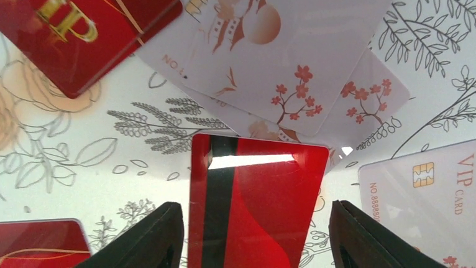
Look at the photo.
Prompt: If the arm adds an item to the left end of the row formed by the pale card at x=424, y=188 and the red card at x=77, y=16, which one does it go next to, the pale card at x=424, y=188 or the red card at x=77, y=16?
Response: the red card

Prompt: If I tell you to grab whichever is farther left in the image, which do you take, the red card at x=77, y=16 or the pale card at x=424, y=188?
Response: the red card

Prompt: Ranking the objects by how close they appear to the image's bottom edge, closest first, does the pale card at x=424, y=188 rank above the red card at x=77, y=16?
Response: yes

